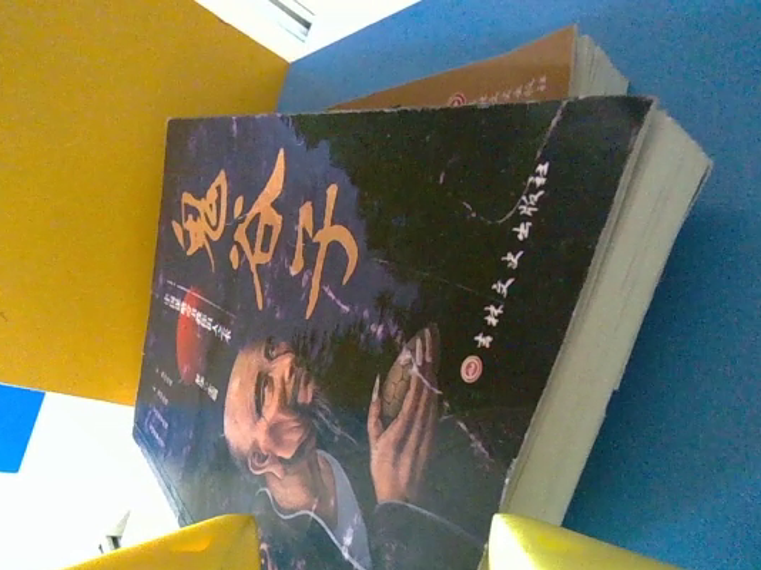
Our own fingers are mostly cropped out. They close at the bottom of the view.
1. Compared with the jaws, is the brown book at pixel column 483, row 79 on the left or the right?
right
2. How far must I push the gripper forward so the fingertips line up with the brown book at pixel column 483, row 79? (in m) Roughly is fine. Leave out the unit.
0.08
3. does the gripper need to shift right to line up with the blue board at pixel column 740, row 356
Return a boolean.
true
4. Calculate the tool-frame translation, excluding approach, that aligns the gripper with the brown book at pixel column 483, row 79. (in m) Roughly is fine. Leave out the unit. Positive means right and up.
(0.03, 0.07)
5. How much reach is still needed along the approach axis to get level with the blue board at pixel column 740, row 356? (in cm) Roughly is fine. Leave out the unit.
2
